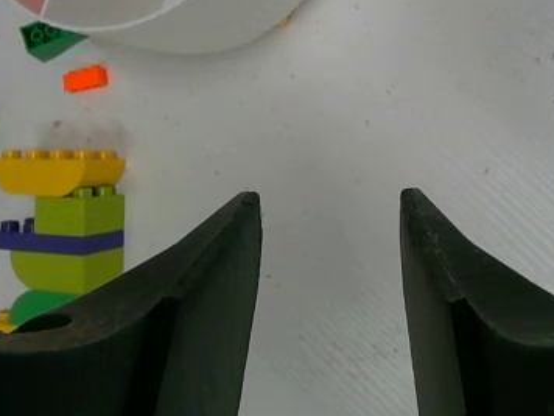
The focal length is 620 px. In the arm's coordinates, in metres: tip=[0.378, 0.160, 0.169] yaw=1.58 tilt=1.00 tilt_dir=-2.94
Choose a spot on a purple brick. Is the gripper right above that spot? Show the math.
Purple brick: pixel (8, 237)
Where the gripper would land: (428, 196)
Error right in the image ≈ -0.217 m
Error up in the image ≈ -0.021 m
Image right, in the arm's axes = (cos(yaw), sin(yaw)) = (cos(1.58), sin(1.58)) = (-0.009, 1.000)
Image up, in the arm's axes = (-sin(yaw), cos(yaw)) = (-1.000, -0.009)
Move = error right * image right + error up * image up = -0.217 * (-0.009, 1.000) + (-0.021) * (-1.000, -0.009) = (0.023, -0.217) m
Target = tip + move = (0.378, 0.160) + (0.023, -0.217) = (0.401, -0.057) m
Distance to move = sqrt(0.023^2 + (-0.217)^2) = 0.218 m
Lined up (within 0.02 m)? 0.218 >= 0.02, so no
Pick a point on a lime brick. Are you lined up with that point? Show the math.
Lime brick: pixel (70, 274)
Where the gripper would land: (428, 196)
Error right in the image ≈ -0.177 m
Error up in the image ≈ -0.038 m
Image right, in the arm's axes = (cos(yaw), sin(yaw)) = (cos(1.58), sin(1.58)) = (-0.009, 1.000)
Image up, in the arm's axes = (-sin(yaw), cos(yaw)) = (-1.000, -0.009)
Move = error right * image right + error up * image up = -0.177 * (-0.009, 1.000) + (-0.038) * (-1.000, -0.009) = (0.040, -0.177) m
Target = tip + move = (0.378, 0.160) + (0.040, -0.177) = (0.418, -0.017) m
Distance to move = sqrt(0.040^2 + (-0.177)^2) = 0.181 m
Lined up (within 0.02 m)? 0.181 >= 0.02, so no
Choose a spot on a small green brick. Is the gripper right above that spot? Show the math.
Small green brick: pixel (91, 212)
Where the gripper would land: (428, 196)
Error right in the image ≈ -0.169 m
Error up in the image ≈ -0.007 m
Image right, in the arm's axes = (cos(yaw), sin(yaw)) = (cos(1.58), sin(1.58)) = (-0.009, 1.000)
Image up, in the arm's axes = (-sin(yaw), cos(yaw)) = (-1.000, -0.009)
Move = error right * image right + error up * image up = -0.169 * (-0.009, 1.000) + (-0.007) * (-1.000, -0.009) = (0.009, -0.169) m
Target = tip + move = (0.378, 0.160) + (0.009, -0.169) = (0.387, -0.009) m
Distance to move = sqrt(0.009^2 + (-0.169)^2) = 0.169 m
Lined up (within 0.02 m)? 0.169 >= 0.02, so no
